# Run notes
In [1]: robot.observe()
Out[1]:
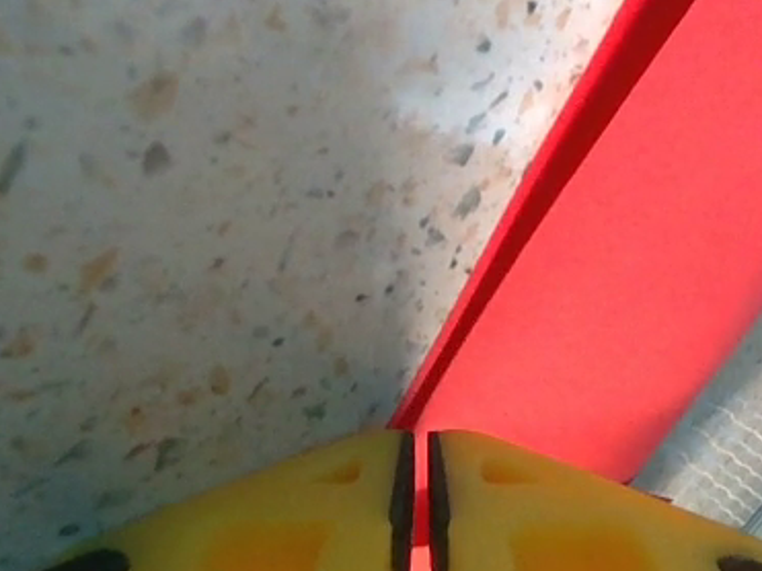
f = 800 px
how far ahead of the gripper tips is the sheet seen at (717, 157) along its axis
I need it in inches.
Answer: 1.6 in.
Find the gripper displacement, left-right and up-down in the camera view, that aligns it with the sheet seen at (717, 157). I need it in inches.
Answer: 1.7 in to the right and 0.8 in up.
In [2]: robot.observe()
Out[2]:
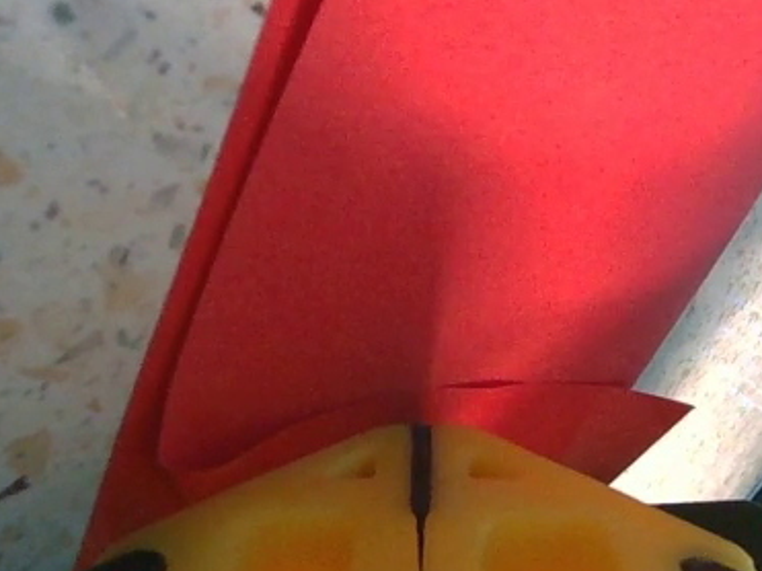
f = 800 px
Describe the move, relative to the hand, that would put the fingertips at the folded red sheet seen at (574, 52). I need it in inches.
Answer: 0.6 in to the right, 1.9 in up and 0.4 in forward.
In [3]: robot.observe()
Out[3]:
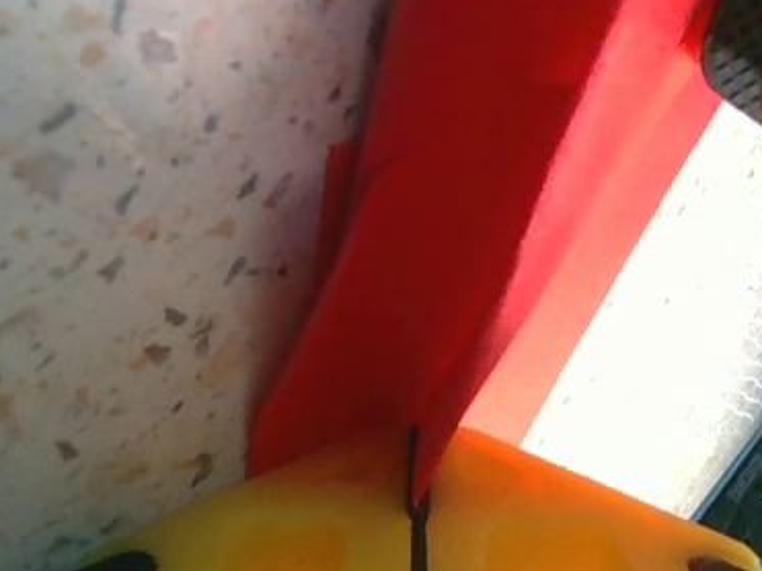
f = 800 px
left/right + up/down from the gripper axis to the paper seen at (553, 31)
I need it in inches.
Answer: 0.4 in to the right and 2.1 in up.
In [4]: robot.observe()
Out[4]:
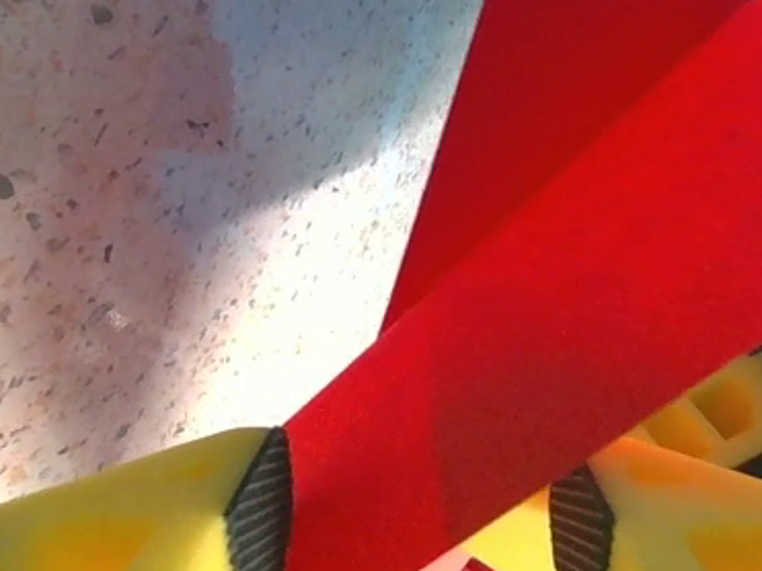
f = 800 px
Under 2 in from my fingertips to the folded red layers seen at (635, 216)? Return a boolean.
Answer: True
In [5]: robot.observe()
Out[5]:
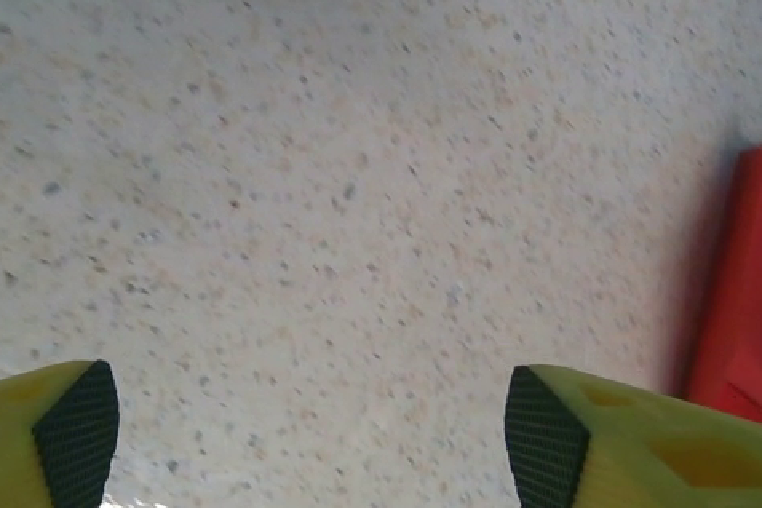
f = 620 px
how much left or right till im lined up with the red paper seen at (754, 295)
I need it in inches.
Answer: 8.6 in to the right.
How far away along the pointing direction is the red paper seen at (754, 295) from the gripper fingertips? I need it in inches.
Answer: 7.0 in.
